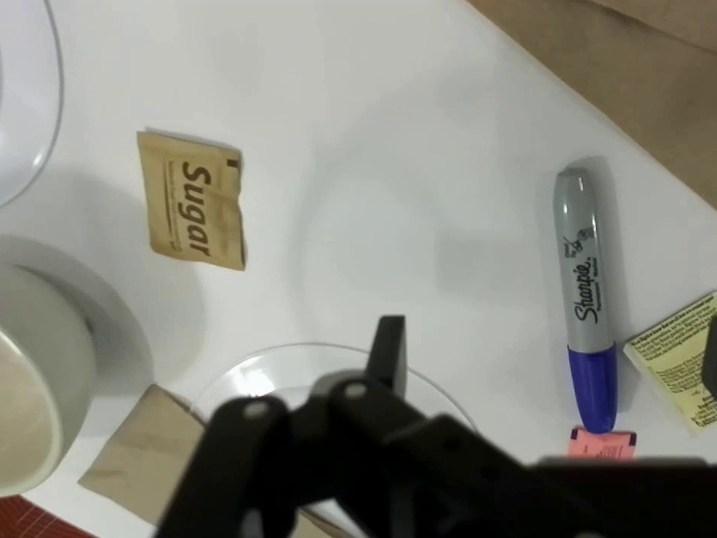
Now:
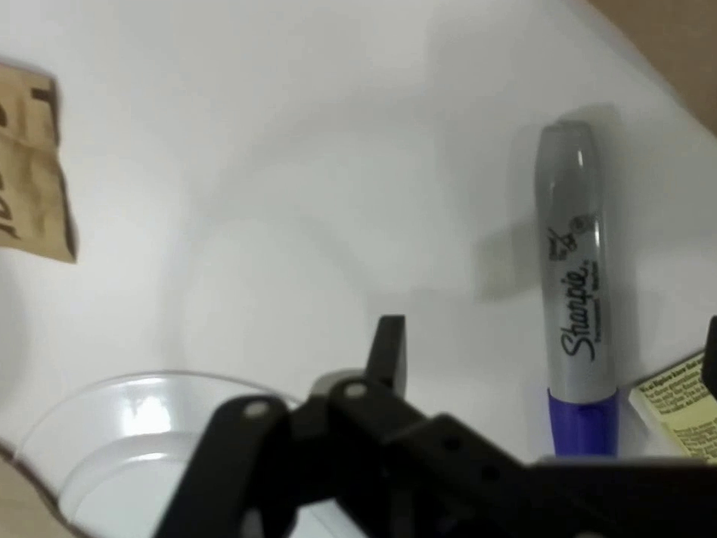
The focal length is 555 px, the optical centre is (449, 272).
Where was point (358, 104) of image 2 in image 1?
[438, 162]
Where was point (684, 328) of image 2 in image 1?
[660, 298]
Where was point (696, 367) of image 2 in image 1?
[669, 328]
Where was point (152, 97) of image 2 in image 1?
[304, 162]
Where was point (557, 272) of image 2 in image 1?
[570, 265]
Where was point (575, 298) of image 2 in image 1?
[583, 282]
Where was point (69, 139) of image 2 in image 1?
[246, 189]
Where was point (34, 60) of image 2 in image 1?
[229, 142]
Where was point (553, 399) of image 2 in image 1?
[570, 350]
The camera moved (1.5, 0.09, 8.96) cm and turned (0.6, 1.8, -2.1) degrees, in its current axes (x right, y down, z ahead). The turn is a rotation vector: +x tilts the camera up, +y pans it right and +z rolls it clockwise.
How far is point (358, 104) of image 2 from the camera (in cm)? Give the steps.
Match in image 1: (438, 162)
Lens distortion: small
Without the rotation = (438, 162) rotated by (-0.6, -1.8, 2.1) degrees = (425, 167)
Parallax in x = 425 - 358 = 67 px
Pixels from centre = 425 - 449 = -24 px
Depth = (focal length * move right - pixels from centre * move ahead) / parallax = (555 * 1.5 - (-24) * 8.96) / 67 = (832.5 - (-215.04)) / 67 = 1047.54 / 67 = 15.6 cm
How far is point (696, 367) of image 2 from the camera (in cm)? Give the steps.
Match in image 1: (669, 328)
Lens distortion: small
Without the rotation = (669, 328) rotated by (-0.6, -1.8, 2.1) degrees = (647, 341)
Parallax in x = 647 - 696 = -49 px
Pixels from centre = 647 - 449 = 198 px
Depth = (focal length * move right - pixels from centre * move ahead) / parallax = (555 * 1.5 - 198 * 8.96) / (-49) = (832.5 - 1774.08) / (-49) = -941.58 / (-49) = 19.2 cm
